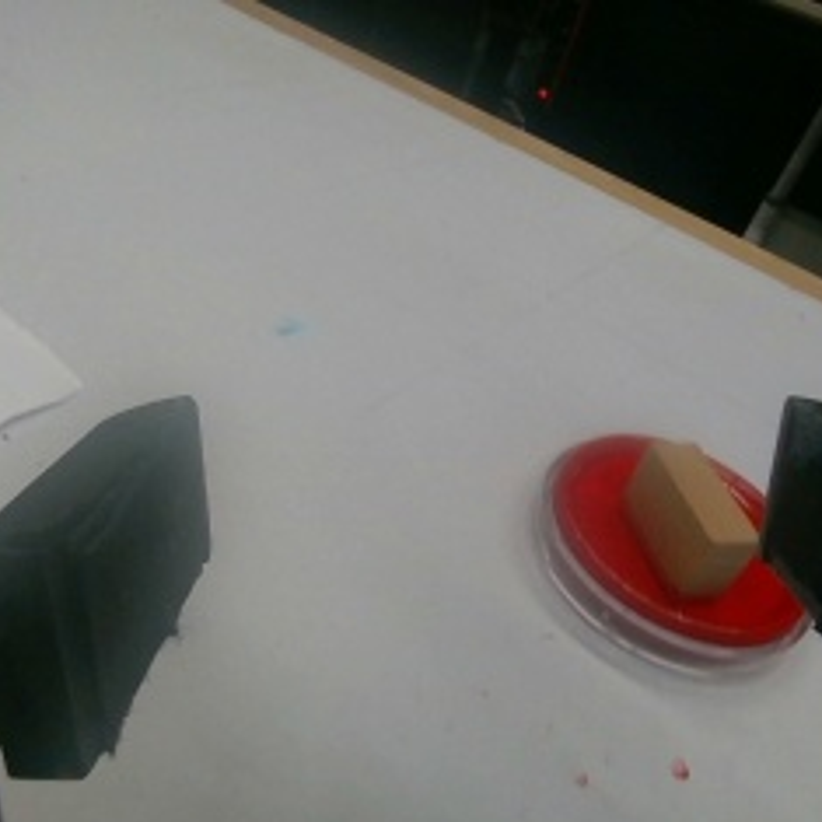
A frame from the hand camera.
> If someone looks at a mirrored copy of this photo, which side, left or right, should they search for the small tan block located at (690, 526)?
Left
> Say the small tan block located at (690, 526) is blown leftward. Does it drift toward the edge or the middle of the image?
The middle
